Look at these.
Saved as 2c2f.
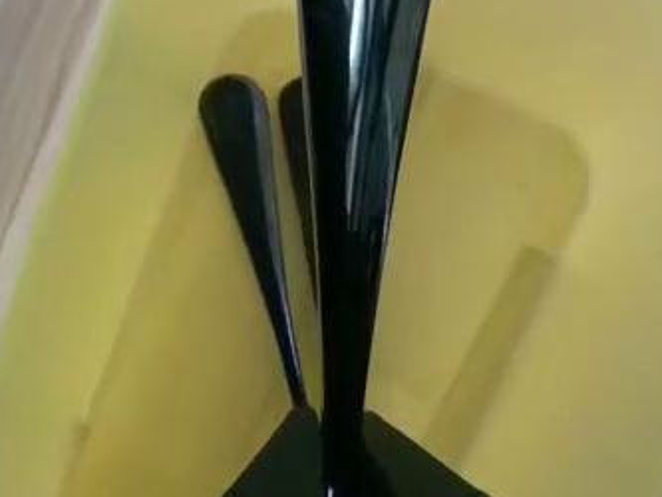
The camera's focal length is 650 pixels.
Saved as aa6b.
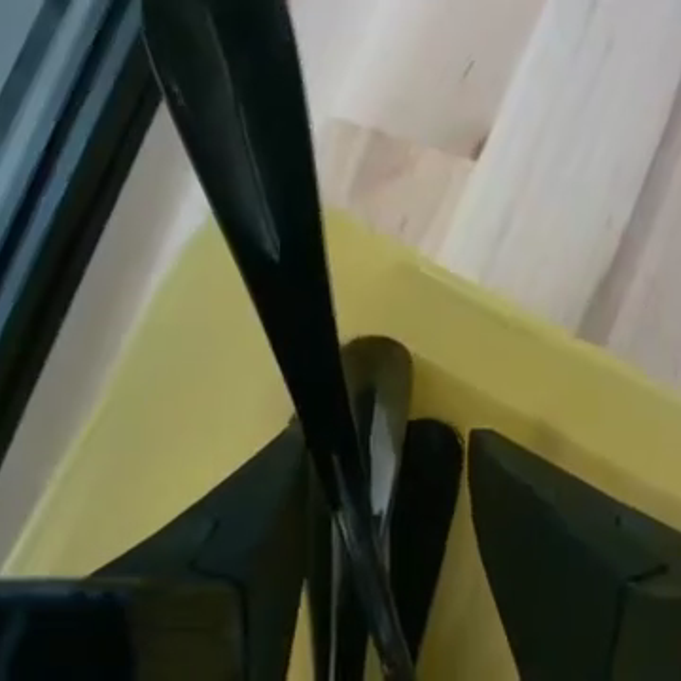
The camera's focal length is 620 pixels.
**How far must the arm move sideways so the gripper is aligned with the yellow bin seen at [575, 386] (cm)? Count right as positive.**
+4.4

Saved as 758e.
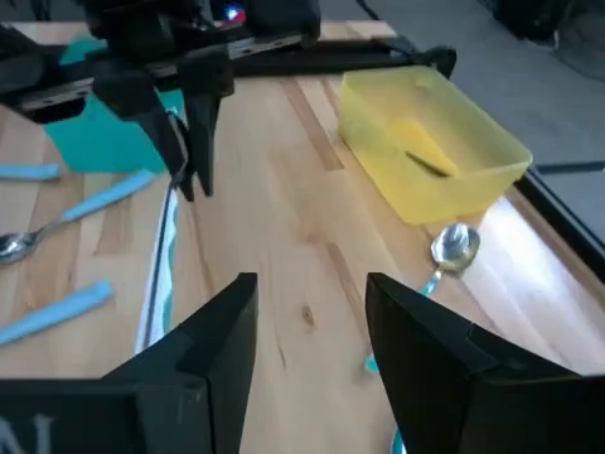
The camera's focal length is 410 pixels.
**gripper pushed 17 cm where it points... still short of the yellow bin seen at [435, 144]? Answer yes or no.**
Yes

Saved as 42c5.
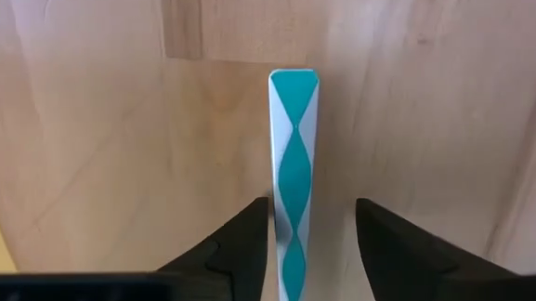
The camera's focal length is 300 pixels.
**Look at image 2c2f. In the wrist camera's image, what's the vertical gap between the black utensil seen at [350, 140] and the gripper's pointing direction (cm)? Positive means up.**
+4.9

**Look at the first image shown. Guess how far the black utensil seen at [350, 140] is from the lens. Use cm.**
8.1

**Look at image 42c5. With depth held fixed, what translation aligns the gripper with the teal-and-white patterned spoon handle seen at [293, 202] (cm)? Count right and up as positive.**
(-0.8, +0.9)

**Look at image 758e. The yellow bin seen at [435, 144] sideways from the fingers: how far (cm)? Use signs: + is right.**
+17.3

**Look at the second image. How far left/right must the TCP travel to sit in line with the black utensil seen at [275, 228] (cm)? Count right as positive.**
-1.6

